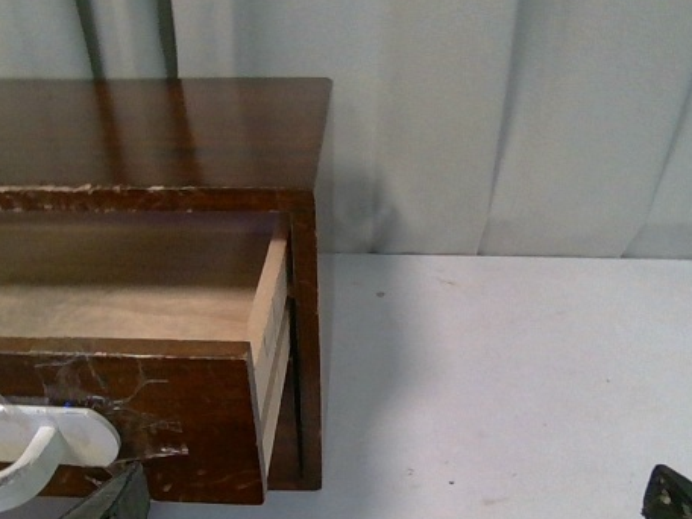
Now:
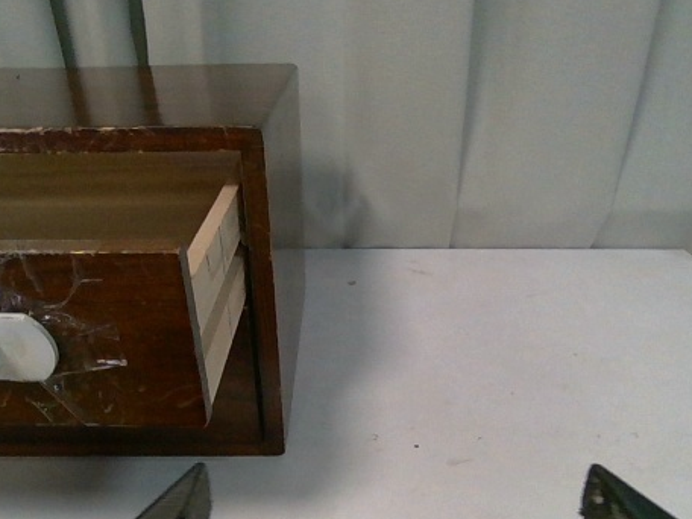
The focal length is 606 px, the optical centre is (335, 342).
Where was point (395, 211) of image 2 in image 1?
[424, 220]
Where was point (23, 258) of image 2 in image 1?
[89, 360]
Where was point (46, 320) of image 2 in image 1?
[110, 414]
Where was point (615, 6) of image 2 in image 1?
[663, 18]
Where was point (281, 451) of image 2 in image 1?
[318, 486]
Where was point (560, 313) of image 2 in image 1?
[592, 333]
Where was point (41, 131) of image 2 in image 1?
[89, 190]
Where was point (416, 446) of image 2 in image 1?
[451, 483]
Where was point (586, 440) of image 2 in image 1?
[620, 479]
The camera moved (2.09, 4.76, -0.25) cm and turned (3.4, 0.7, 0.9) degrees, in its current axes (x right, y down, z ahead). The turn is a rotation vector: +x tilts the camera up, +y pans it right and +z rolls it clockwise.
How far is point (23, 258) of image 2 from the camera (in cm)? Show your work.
In image 1: (89, 360)
Lens distortion: small
Without the rotation = (89, 360) rotated by (-3.4, -0.7, -0.9) degrees = (80, 400)
Disparity in y = 400 - 258 = 142 px
Pixels from centre = 400 - 342 = 58 px
Depth = (focal length * move down - pixels from centre * move ahead) / disparity = (606 * 4.76 - 58 * (-0.25)) / 142 = (2884.56 - (-14.5)) / 142 = 2899.06 / 142 = 20.4 cm
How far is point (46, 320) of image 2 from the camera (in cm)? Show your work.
In image 1: (110, 414)
Lens distortion: small
Without the rotation = (110, 414) rotated by (-3.4, -0.7, -0.9) degrees = (101, 455)
Disparity in y = 455 - 320 = 135 px
Pixels from centre = 455 - 342 = 113 px
Depth = (focal length * move down - pixels from centre * move ahead) / disparity = (606 * 4.76 - 113 * (-0.25)) / 135 = (2884.56 - (-28.25)) / 135 = 2912.81 / 135 = 21.6 cm
